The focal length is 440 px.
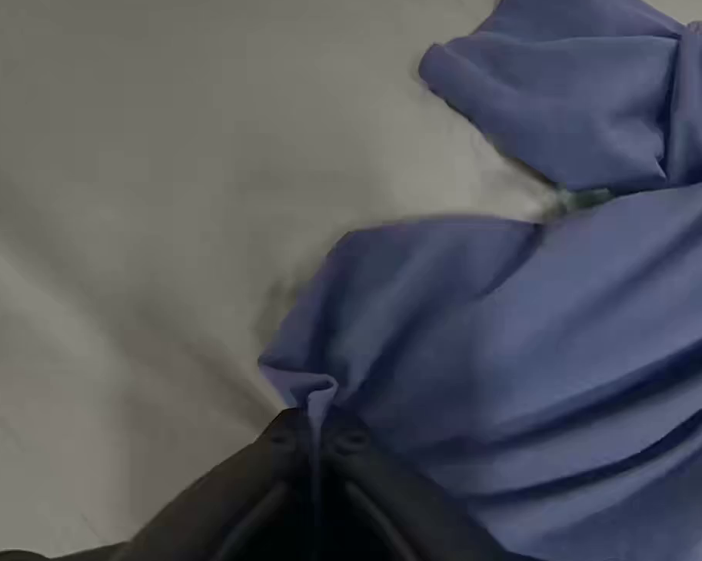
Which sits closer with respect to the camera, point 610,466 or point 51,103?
point 610,466

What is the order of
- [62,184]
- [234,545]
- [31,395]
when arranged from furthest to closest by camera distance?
[62,184], [31,395], [234,545]

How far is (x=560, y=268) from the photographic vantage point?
0.119m

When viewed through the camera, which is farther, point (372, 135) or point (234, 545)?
point (372, 135)

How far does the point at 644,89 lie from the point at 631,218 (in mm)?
61

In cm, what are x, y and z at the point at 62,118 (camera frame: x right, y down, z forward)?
(-10.8, -5.9, 13.2)

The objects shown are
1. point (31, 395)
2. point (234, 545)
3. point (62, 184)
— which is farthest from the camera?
point (62, 184)

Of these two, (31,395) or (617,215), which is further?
(617,215)

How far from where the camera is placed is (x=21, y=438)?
97 mm

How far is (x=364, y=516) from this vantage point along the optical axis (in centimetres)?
7.7

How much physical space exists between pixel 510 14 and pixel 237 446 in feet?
0.615

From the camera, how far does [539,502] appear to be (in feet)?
0.360

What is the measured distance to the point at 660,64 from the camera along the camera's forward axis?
0.138m

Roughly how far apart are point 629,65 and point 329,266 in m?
0.144

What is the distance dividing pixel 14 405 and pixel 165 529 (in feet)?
0.246

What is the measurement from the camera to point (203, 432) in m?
0.102

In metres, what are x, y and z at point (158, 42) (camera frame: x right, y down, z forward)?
(-0.076, -0.094, 0.144)

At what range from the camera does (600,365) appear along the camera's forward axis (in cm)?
11.5

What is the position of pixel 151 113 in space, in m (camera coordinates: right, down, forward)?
(-0.069, -0.057, 0.132)

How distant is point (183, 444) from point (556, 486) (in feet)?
0.340

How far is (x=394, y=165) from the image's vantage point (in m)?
0.127

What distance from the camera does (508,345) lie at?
0.113 metres

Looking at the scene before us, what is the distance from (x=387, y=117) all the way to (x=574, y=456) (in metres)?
0.118
